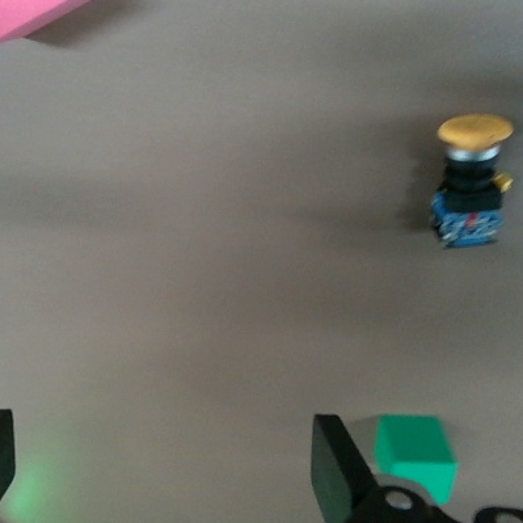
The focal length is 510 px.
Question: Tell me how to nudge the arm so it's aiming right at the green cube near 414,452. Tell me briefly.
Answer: Approximately 18.7 cm to the right and 12.2 cm down.

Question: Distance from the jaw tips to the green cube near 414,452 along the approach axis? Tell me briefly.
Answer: Looks like 23.3 cm.

